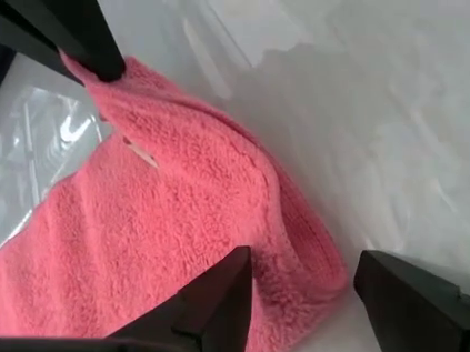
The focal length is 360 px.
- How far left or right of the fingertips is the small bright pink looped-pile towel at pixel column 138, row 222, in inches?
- 2.8 in left.
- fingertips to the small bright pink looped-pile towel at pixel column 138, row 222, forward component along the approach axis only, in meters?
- ~0.044 m.
